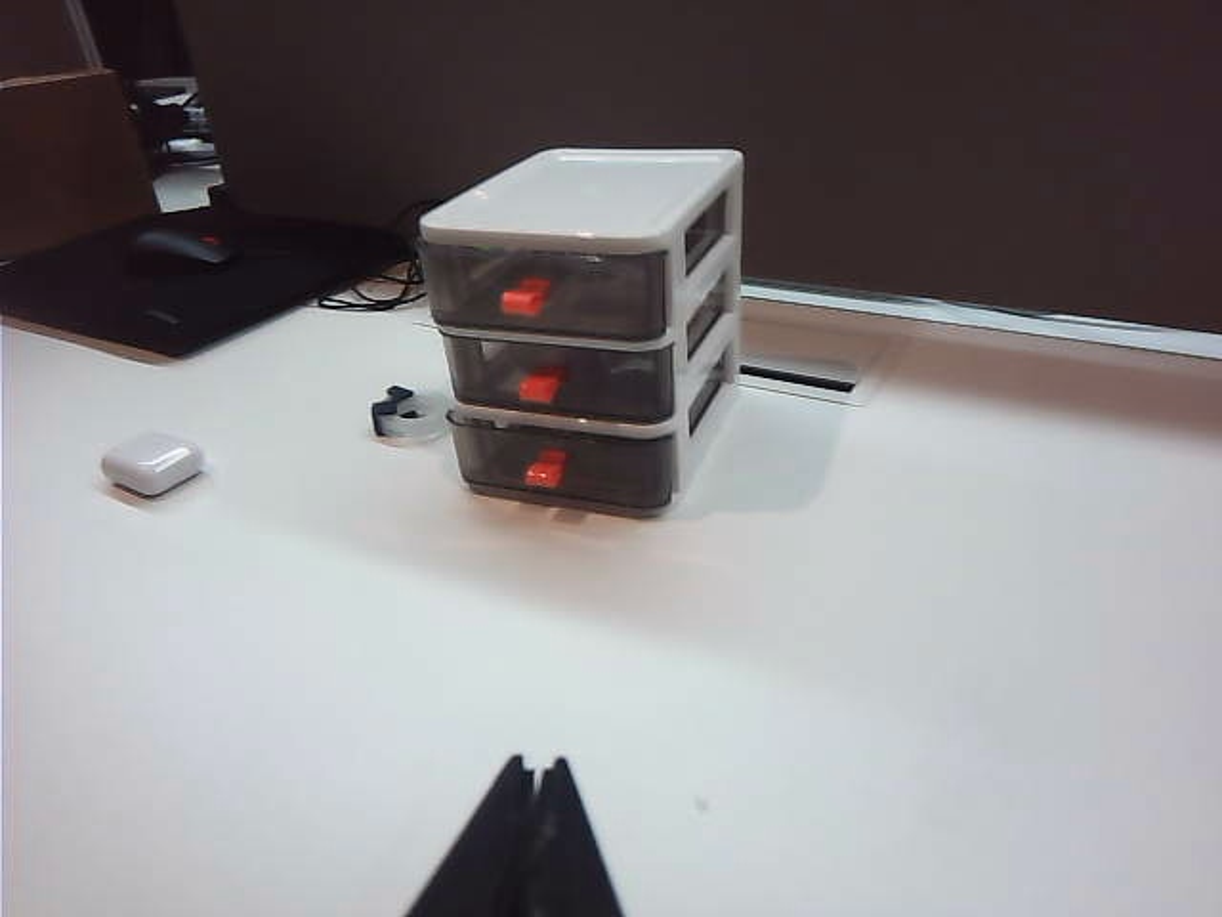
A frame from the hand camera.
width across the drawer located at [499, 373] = 3.7 centimetres.
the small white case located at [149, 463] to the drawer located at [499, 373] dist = 23.2 centimetres.
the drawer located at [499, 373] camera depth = 46.3 centimetres.
